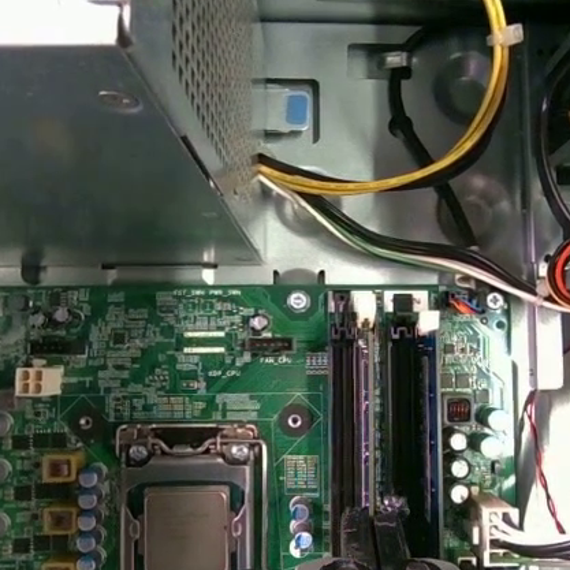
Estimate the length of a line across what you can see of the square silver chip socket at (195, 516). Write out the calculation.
Real span ≈ 5.1 cm
Endpoints: (121, 519), (269, 515)
Apparent span = √((269 - 121)² + (519 - 515)²) = 148 px
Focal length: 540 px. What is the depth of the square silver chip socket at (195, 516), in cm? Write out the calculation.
Depth = focal length · real span / apparent span = 540 · 5.1 / 148 = 18.6 cm
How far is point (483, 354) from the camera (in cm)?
20.1
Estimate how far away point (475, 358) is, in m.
0.201
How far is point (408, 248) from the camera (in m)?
0.199
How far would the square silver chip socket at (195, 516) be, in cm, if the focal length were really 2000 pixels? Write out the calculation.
Depth = focal length · real span / apparent span = 2000 · 5.1 / 148 = 68.9 cm
